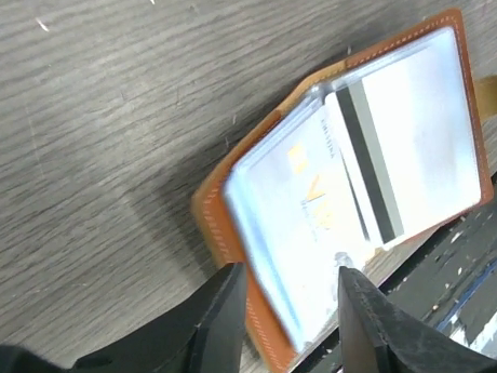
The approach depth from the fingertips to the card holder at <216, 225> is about two centimetres.
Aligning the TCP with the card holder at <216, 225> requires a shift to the left.
